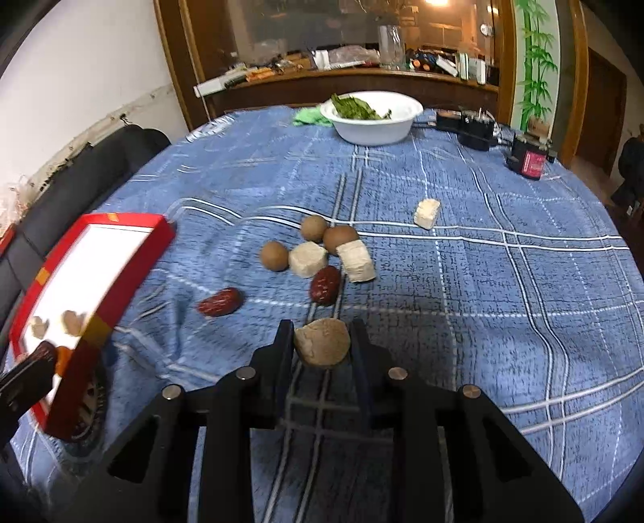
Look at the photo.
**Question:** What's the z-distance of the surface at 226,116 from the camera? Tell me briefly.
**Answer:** The camera is separated from the surface at 226,116 by 51.0 cm.

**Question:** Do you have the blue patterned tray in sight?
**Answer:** no

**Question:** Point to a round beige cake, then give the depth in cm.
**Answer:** 322,341, 10.4 cm

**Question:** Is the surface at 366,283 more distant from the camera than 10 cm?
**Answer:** yes

